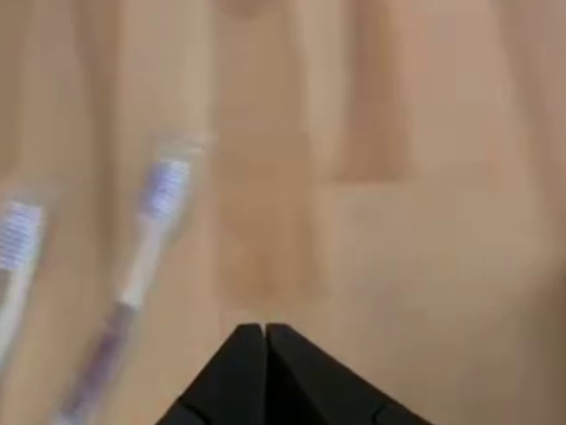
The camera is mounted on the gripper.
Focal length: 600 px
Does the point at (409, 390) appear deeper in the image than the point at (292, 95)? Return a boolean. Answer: False
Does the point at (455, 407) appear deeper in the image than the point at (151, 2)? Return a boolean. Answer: False
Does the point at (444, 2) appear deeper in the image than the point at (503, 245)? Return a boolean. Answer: True
